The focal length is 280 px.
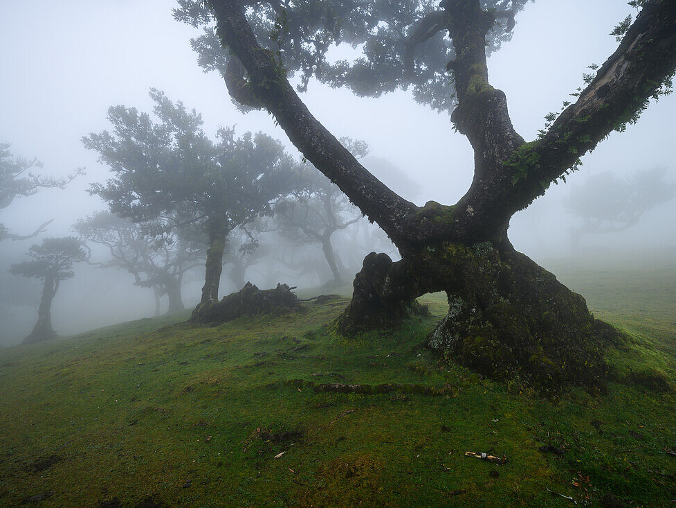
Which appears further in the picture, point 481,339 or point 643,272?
point 643,272

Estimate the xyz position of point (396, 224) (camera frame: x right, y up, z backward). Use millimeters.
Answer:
(1304, 656, -6110)

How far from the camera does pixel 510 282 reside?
17.0ft

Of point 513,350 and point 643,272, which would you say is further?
point 643,272

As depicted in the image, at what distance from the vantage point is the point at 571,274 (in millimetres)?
21979

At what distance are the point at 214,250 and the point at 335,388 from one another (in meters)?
13.7

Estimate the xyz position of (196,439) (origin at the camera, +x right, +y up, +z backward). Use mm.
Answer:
(-1828, -2397, -3576)

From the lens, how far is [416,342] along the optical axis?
6020 millimetres

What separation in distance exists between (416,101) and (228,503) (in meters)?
17.6

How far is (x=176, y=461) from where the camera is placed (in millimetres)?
3132

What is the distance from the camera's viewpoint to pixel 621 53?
14.9 ft

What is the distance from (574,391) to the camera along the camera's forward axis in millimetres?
3934

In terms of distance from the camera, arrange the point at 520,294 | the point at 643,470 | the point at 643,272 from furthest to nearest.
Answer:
1. the point at 643,272
2. the point at 520,294
3. the point at 643,470

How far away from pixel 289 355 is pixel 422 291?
11.0 ft

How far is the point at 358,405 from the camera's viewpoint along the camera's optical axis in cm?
400

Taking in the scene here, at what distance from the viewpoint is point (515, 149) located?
212 inches

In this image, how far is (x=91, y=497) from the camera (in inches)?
104

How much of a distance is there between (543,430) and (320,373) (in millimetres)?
3331

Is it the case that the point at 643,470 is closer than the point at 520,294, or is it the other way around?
the point at 643,470

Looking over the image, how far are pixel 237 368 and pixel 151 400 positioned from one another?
150cm

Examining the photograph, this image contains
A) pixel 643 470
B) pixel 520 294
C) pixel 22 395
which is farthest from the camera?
pixel 22 395

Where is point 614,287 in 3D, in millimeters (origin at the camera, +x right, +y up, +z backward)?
(14470, -1739, -14474)

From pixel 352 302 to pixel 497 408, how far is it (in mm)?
4165
